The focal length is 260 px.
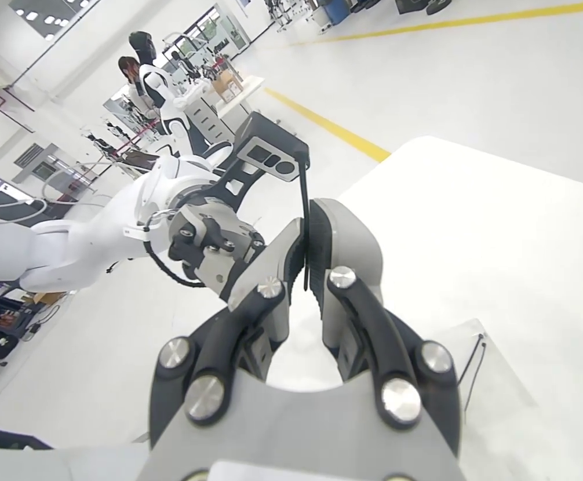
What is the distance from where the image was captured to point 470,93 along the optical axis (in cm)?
153.2

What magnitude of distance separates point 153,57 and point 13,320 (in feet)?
12.71

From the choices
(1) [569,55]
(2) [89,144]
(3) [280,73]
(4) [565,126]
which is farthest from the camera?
(2) [89,144]

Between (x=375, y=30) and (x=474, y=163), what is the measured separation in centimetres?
389.4

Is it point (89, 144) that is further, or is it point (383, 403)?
point (89, 144)

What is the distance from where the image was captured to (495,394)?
0.30 m

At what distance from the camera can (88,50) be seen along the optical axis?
4.70m

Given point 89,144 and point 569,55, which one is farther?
point 89,144

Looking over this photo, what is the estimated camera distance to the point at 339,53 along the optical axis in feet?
11.33

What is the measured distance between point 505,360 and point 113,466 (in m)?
0.46

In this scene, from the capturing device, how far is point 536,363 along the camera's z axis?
0.29 meters

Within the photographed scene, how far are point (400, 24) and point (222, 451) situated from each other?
404.6 cm

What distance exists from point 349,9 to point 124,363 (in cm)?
583.9

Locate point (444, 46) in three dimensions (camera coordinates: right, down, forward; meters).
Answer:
(1.335, -1.696, 2.018)

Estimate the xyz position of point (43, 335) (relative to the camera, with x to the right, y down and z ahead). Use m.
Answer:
(-2.929, 1.099, 3.377)

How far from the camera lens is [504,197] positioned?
41.0 centimetres

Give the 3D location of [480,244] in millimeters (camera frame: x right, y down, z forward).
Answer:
(299, 5, 393)

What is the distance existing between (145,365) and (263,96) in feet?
13.23

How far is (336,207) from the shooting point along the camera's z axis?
11.2 cm

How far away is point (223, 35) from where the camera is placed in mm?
5175

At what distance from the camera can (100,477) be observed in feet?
1.01

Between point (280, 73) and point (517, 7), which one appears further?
point (280, 73)

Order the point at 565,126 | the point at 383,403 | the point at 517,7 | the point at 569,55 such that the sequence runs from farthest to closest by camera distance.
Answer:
the point at 517,7
the point at 569,55
the point at 565,126
the point at 383,403
